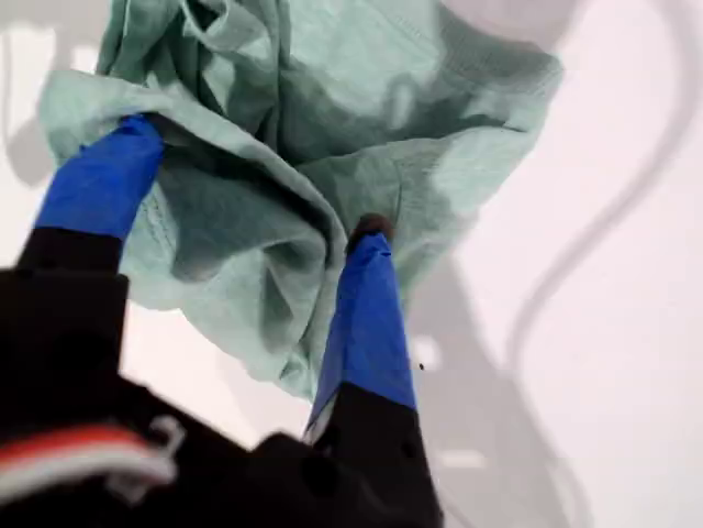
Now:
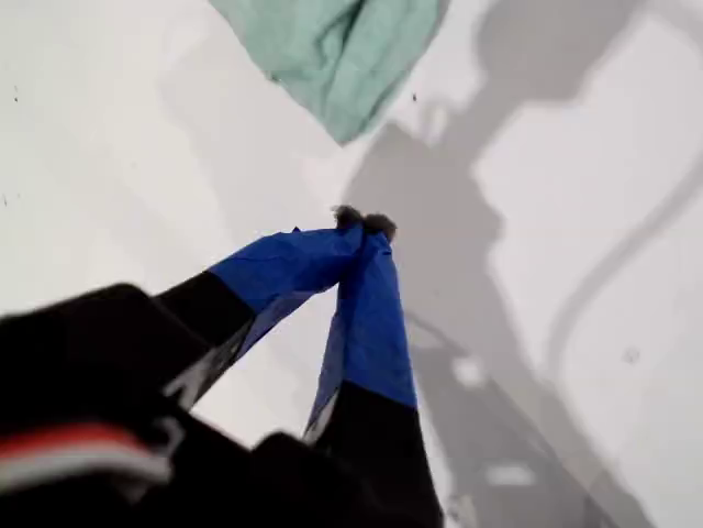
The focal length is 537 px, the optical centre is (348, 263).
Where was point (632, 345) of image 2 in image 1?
out of view
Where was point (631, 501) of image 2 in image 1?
out of view
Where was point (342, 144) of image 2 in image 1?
hidden
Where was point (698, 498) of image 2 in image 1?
out of view
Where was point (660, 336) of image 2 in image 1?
out of view
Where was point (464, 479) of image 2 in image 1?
out of view
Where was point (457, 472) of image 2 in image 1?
out of view
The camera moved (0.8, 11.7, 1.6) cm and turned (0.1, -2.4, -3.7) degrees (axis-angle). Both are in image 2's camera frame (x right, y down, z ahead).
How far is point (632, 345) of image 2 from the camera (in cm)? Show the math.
Match in image 1: out of view, so can't triangulate
Depth ≈ 21.1 cm
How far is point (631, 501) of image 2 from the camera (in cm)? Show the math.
Match in image 1: out of view, so can't triangulate
Depth ≈ 22.2 cm
